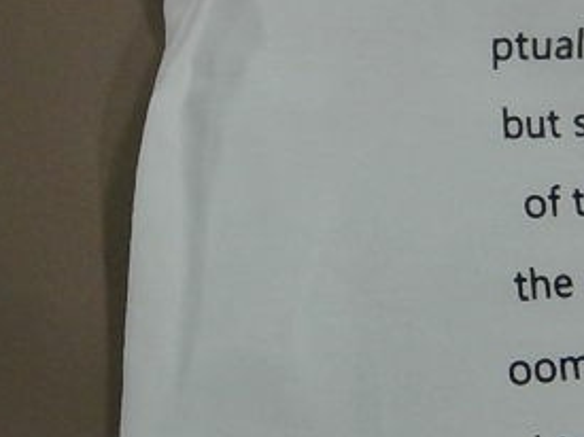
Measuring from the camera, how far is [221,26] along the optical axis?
0.260 metres

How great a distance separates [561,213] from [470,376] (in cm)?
5.4

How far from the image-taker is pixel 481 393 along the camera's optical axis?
0.269 metres

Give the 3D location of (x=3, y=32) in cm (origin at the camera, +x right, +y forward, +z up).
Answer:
(-7.3, 24.6, 4.7)

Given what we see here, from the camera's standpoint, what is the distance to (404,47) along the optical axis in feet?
0.901

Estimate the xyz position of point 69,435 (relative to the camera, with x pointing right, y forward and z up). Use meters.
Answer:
(-0.054, 0.241, -0.053)

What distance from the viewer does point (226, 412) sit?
0.819ft

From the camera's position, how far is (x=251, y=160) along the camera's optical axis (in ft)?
0.849

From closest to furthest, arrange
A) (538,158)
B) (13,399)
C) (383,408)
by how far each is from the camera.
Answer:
1. (13,399)
2. (383,408)
3. (538,158)

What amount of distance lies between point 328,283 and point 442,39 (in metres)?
0.077

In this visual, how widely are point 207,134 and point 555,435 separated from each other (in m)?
0.125

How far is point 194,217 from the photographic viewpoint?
0.828 feet

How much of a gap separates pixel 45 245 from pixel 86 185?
0.71 inches

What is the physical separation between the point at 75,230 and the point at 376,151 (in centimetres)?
8.4

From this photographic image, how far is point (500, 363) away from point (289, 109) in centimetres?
8.9

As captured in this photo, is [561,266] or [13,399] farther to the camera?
[561,266]

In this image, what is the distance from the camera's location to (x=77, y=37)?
0.824 ft

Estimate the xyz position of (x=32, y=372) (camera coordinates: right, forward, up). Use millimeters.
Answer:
(-63, 240, -37)

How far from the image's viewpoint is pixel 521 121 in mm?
282

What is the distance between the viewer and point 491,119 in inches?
11.00

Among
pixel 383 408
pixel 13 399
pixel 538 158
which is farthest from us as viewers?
pixel 538 158

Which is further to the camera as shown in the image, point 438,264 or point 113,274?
point 438,264

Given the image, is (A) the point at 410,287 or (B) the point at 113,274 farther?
(A) the point at 410,287
